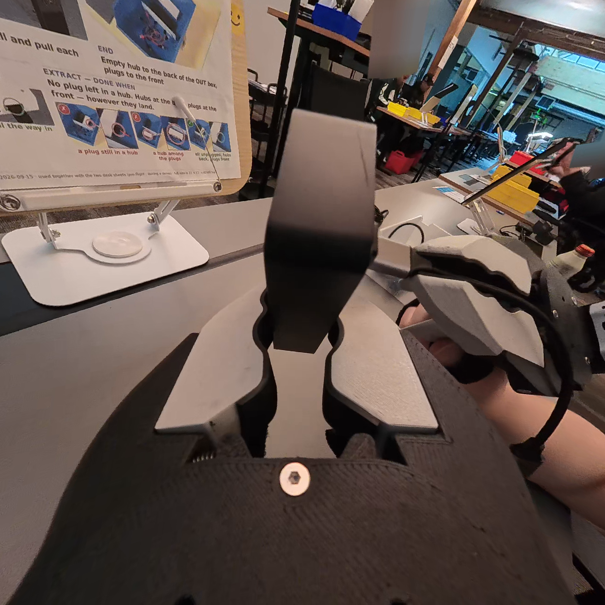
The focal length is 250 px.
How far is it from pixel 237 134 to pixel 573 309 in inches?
15.38

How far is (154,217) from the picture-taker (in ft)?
1.38

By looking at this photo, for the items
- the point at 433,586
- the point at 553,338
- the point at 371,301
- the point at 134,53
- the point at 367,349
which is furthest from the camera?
the point at 371,301

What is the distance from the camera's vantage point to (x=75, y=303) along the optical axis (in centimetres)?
31.1

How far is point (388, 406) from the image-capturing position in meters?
0.07

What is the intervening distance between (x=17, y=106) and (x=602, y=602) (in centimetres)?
94.9

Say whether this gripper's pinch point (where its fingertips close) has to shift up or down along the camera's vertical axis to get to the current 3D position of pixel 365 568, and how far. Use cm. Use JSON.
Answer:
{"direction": "down", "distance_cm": 5.1}

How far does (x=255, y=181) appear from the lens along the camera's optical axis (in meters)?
2.38

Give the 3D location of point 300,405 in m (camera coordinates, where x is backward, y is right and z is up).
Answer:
(-0.308, -0.002, -0.125)

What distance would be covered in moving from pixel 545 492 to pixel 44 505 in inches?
21.14

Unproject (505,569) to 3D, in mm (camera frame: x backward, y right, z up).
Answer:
(-39, 32, -41)

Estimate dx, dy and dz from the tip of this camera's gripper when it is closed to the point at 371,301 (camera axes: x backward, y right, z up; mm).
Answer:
(-354, 137, -6)

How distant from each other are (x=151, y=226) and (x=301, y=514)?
1.652 feet

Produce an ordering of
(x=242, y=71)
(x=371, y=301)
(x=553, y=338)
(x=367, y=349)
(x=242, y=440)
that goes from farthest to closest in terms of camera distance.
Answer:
(x=371, y=301) → (x=242, y=71) → (x=553, y=338) → (x=367, y=349) → (x=242, y=440)

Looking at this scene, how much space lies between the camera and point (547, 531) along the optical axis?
0.29m

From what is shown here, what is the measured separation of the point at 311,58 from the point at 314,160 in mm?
3135

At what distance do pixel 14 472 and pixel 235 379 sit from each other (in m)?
0.27

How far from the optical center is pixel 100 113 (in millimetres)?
235

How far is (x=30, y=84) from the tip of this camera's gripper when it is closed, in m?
0.27

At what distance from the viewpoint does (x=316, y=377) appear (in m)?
0.34

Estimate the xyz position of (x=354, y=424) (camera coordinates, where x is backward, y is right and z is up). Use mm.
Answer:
(-68, 14, -33)

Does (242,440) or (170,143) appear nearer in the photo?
(242,440)

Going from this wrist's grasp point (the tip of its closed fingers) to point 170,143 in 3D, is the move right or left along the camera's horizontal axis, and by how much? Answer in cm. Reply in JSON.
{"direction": "left", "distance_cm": 14.7}

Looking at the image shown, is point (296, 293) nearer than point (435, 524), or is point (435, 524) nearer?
point (435, 524)

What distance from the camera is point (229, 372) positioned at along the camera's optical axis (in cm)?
7.7

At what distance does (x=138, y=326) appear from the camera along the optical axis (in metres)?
0.31

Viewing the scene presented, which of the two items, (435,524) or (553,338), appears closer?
(435,524)
